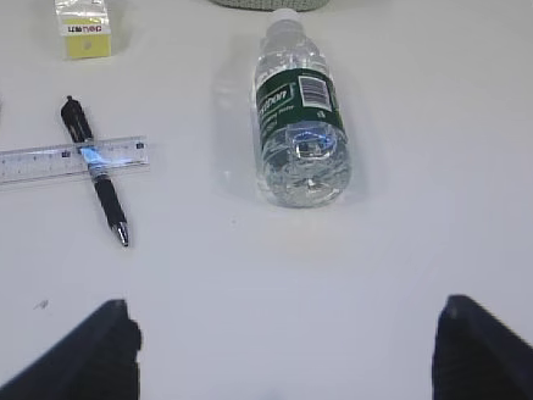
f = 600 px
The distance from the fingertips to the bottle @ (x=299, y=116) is 28 cm.
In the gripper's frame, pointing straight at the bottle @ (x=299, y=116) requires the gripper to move down.
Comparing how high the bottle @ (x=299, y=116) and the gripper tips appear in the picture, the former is higher.
